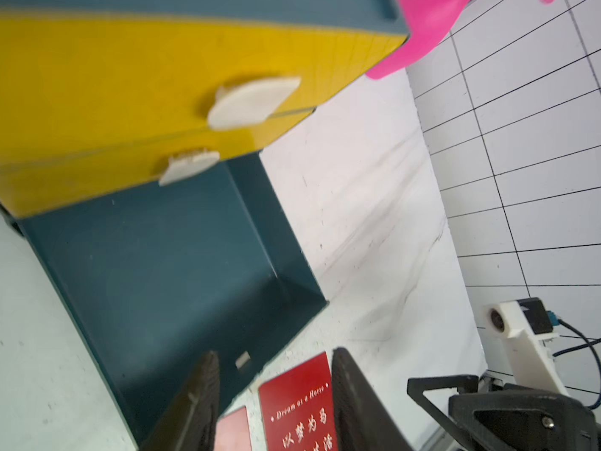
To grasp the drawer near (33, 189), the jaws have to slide left.
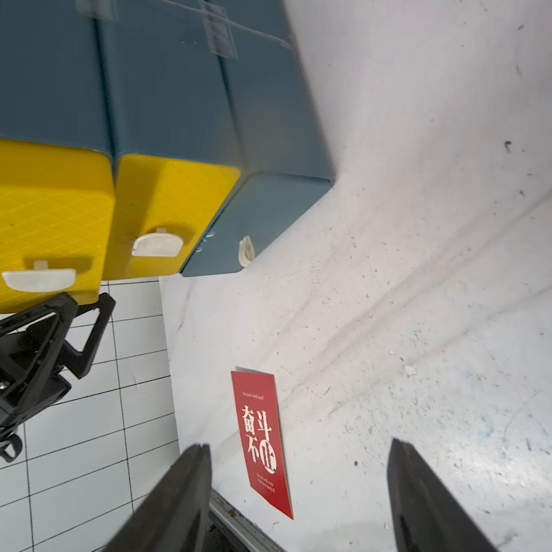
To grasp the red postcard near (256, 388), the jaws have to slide left.
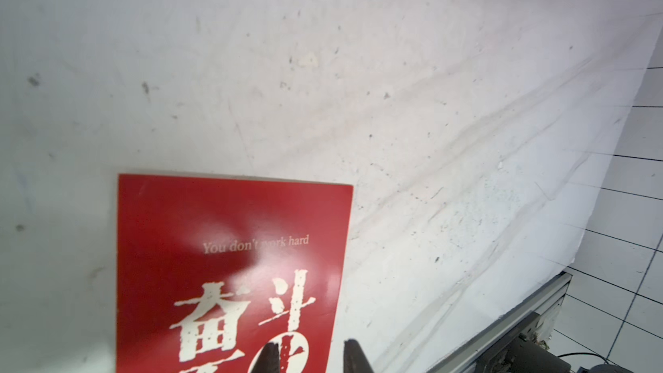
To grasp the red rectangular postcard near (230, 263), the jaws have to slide left.
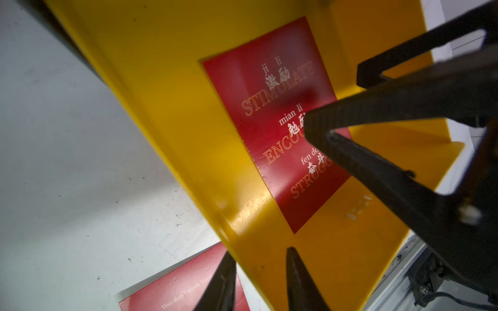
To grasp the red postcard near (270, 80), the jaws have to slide right.
